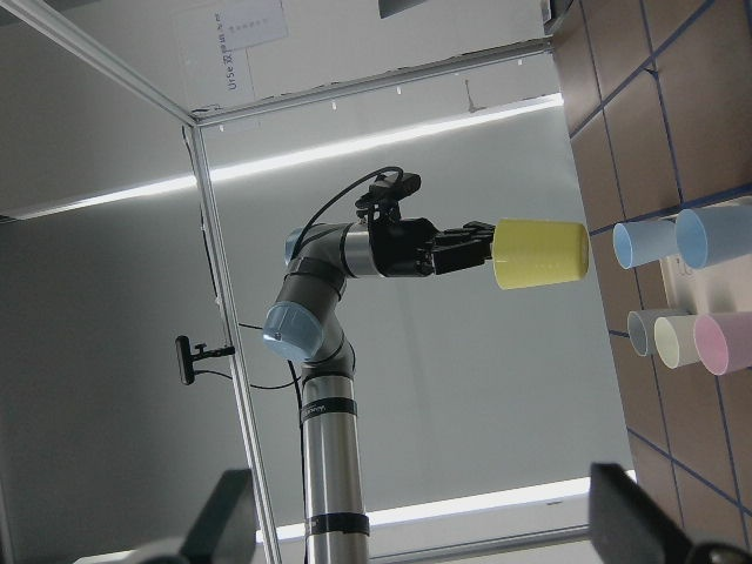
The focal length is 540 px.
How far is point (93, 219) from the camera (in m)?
2.551
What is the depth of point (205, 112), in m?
1.452
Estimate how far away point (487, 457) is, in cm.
230.7
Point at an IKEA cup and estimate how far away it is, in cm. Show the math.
Pixel: (534, 252)
Edges: (492, 253), (588, 253)
Size in pixels = 588 - 492 = 96 px
True size: about 10.4 cm
Distance = focal length * true size / size in pixels = 540 * 10.4 / 96 = 58.5 cm
